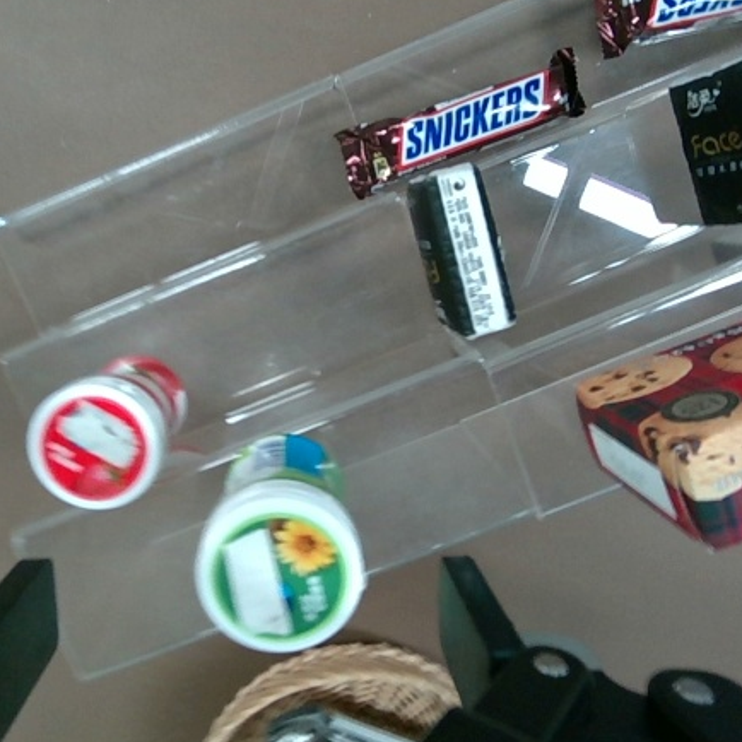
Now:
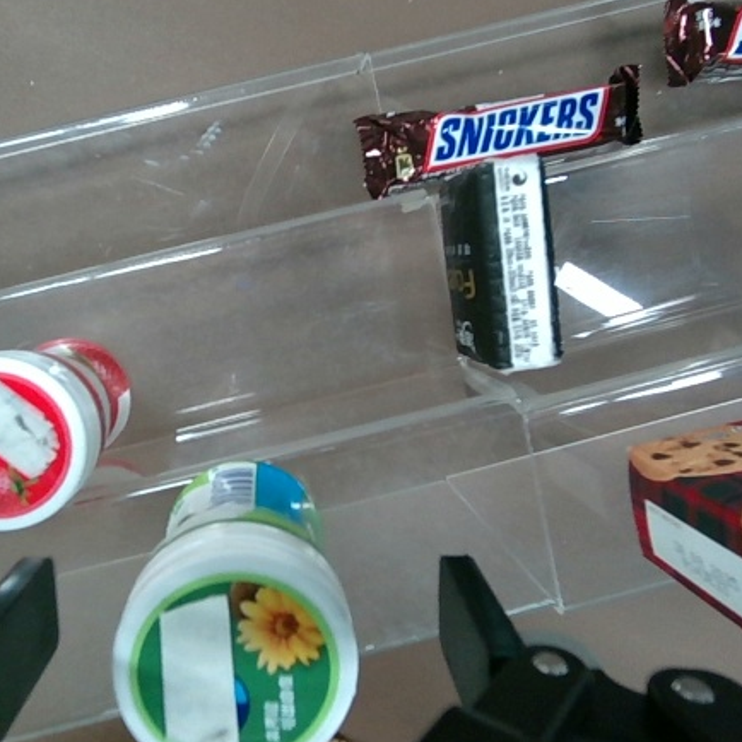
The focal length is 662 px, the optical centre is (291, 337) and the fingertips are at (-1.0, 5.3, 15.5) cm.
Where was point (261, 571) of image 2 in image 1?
[285, 510]
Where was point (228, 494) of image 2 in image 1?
[265, 461]
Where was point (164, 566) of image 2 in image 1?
[222, 515]
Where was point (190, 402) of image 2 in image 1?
[232, 392]
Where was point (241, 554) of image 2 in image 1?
[272, 501]
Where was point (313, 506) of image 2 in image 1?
[331, 462]
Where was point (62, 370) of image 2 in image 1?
[130, 386]
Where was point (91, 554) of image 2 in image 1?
[173, 516]
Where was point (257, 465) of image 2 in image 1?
[286, 437]
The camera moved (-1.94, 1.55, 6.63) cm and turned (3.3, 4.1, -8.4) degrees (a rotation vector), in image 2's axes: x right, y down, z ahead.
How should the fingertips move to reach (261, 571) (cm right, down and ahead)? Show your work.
Match in image 1: (285, 510)
Lens distortion: small
With the camera's turn undone = (285, 510) rotated by (-3.3, -4.1, 8.4) degrees = (209, 546)
Parallax in x = 209 − 261 = -52 px
Pixels from centre = 209 − 291 = -82 px
Depth = (focal length × move right − pixels from centre × move ahead) ÷ parallax = (662 × (-1.94) − (-82) × 6.63) ÷ (-52) = (-1284.28 − (-543.66)) ÷ (-52) = -740.62 ÷ (-52) = 14.2 cm
Right of the camera = (x − centre x) × depth ÷ focal length = (261 − 291) × 14.2 ÷ 662 = -0.6 cm
Down from the camera = (y − centre y) × depth ÷ focal length = (571 − 337) × 14.2 ÷ 662 = 5.0 cm
Offset = (right, down, depth) − fingertips = (-0.6, 5.0, 14.2) − (-1.0, 5.3, 15.5) = (0.4, -0.3, -1.3) cm
Between the fingers? yes
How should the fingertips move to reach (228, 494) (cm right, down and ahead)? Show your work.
Match in image 1: (265, 461)
Lens distortion: small
With the camera's turn undone = (265, 461) rotated by (-3.3, -4.1, 8.4) degrees = (196, 493)
Parallax in x = 196 − 228 = -32 px
Pixels from centre = 196 − 291 = -95 px
Depth = (focal length × move right − pixels from centre × move ahead) ÷ parallax = (662 × (-1.94) − (-95) × 6.63) ÷ (-32) = (-1284.28 − (-629.85)) ÷ (-32) = -654.43 ÷ (-32) = 20.5 cm
Right of the camera = (x − centre x) × depth ÷ focal length = (228 − 291) × 20.5 ÷ 662 = -2.0 cm
Down from the camera = (y − centre y) × depth ÷ focal length = (494 − 337) × 20.5 ÷ 662 = 4.9 cm
Offset = (right, down, depth) − fingertips = (-2.0, 4.9, 20.5) − (-1.0, 5.3, 15.5) = (-1.0, -0.4, 5.0) cm
Between the fingers? no
